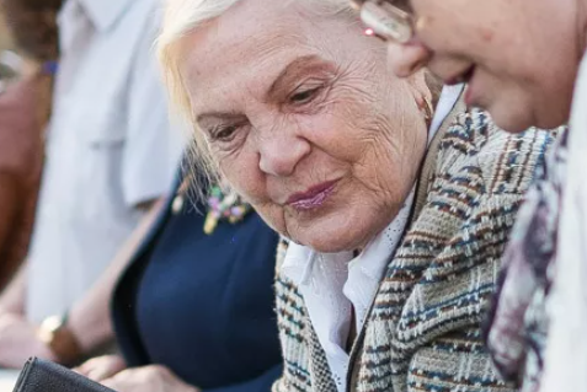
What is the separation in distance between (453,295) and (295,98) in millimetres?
406

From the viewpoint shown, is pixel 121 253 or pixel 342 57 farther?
pixel 121 253

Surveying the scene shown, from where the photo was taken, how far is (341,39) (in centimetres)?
231

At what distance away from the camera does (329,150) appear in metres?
2.29

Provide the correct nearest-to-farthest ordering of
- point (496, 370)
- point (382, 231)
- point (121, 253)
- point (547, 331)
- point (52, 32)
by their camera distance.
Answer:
point (547, 331) → point (496, 370) → point (382, 231) → point (121, 253) → point (52, 32)

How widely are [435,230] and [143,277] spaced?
1.41 m

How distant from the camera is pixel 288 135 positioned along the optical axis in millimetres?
2302

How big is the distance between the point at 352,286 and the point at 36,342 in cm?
223

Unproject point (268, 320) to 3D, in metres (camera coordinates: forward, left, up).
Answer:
(3.17, 0.05, -0.23)

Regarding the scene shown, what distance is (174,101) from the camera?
2.46m

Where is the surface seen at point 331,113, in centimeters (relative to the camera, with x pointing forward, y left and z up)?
(230, -5, 11)

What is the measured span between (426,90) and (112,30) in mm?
2168

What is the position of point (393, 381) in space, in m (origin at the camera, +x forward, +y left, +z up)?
(2.17, -0.13, -0.24)

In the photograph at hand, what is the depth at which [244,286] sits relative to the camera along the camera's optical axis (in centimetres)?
316

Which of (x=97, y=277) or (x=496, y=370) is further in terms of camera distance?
(x=97, y=277)

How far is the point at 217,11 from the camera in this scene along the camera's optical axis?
7.53 ft

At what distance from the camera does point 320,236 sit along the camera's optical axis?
2.29 metres

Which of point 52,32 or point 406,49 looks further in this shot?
point 52,32

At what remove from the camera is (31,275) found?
4.52m

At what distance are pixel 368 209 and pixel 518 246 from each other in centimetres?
66

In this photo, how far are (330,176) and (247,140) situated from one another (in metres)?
0.13

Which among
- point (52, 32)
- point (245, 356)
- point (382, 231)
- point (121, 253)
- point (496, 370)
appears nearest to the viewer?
point (496, 370)

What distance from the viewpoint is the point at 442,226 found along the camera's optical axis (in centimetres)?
213
